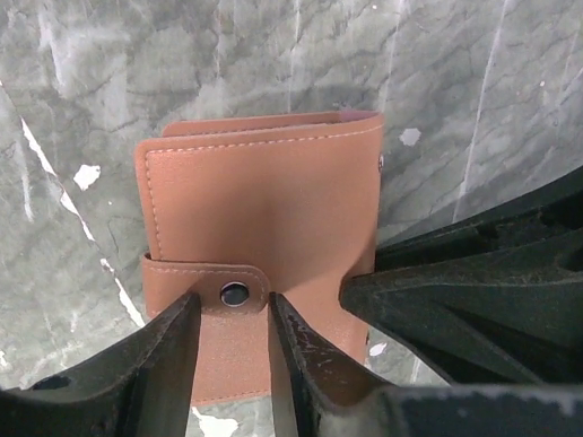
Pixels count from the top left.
How far is it from the fingertips to the wallet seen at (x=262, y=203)? [centimeters]

Around 3.5 centimetres

